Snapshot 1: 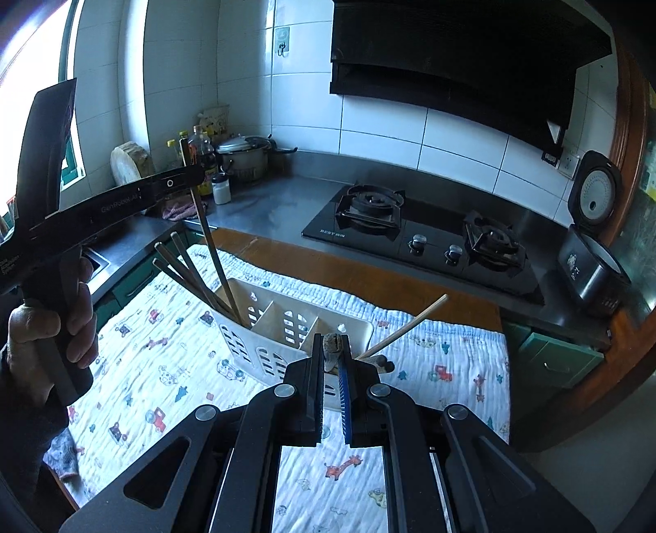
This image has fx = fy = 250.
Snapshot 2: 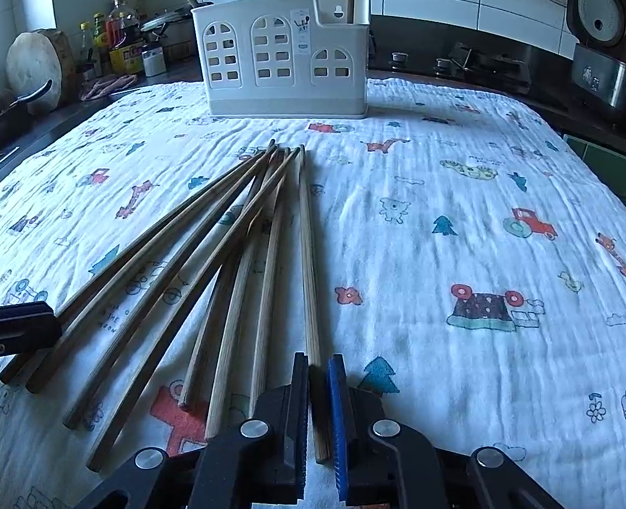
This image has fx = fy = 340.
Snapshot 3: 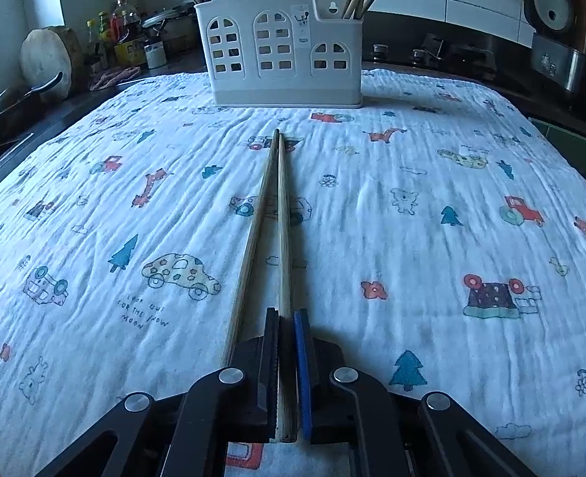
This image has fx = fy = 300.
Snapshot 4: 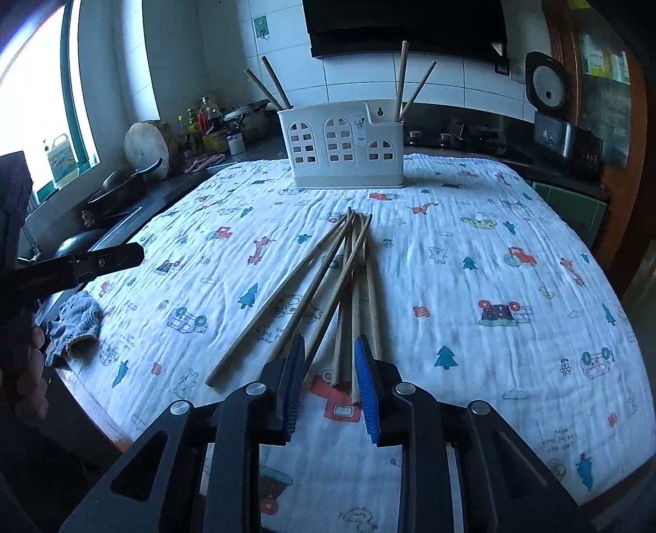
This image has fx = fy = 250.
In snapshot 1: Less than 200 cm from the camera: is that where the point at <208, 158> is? Yes.
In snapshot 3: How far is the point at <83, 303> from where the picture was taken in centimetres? 14.3
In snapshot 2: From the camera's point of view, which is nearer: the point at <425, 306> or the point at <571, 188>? point at <425, 306>
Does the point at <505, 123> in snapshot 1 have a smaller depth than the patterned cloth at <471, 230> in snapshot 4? No.
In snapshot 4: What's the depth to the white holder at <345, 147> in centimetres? 34.8
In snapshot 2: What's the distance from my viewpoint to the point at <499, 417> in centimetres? 10.7
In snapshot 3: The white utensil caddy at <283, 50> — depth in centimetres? 29.0
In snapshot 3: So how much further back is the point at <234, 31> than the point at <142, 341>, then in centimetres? 15.5
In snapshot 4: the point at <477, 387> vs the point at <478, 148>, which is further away point at <478, 148>
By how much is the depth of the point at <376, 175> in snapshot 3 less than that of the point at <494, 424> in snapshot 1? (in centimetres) 7.8
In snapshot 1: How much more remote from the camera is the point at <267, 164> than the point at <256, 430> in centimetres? 96.2
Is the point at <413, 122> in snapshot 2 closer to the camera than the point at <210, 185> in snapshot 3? No.
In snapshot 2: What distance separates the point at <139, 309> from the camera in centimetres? 14.8
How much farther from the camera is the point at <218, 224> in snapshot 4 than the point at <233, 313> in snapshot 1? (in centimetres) 4.7
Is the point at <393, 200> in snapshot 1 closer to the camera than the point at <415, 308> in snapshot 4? No.
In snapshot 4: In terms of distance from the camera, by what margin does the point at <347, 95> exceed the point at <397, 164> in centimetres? 61.8
